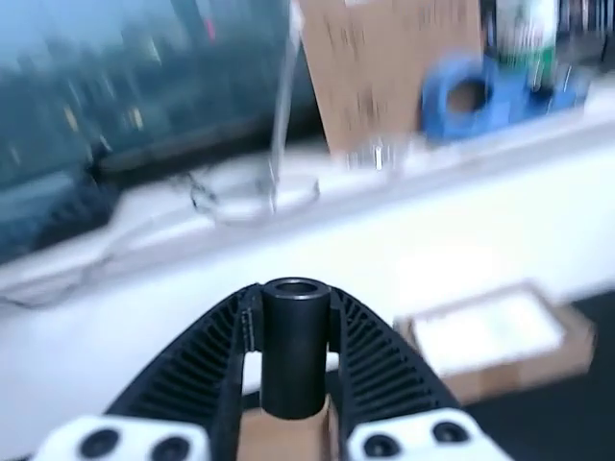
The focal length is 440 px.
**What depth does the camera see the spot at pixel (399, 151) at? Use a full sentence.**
The z-distance from the camera to the spot at pixel (399, 151) is 69.3 centimeters.

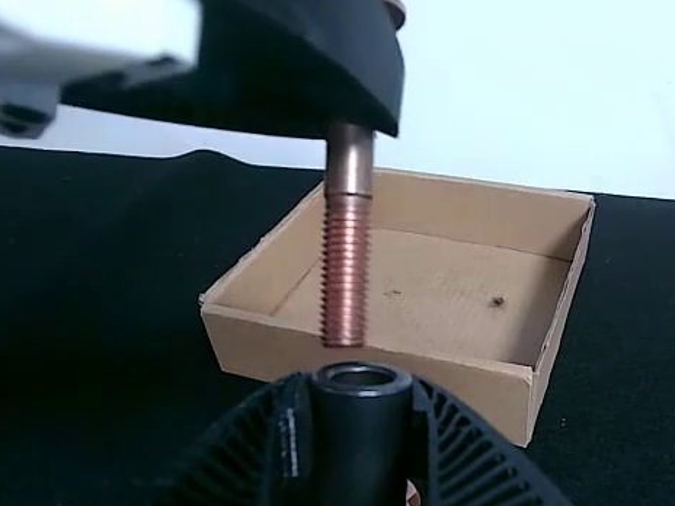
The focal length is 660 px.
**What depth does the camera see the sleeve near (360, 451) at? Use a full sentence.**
The z-distance from the camera to the sleeve near (360, 451) is 11.8 centimeters.

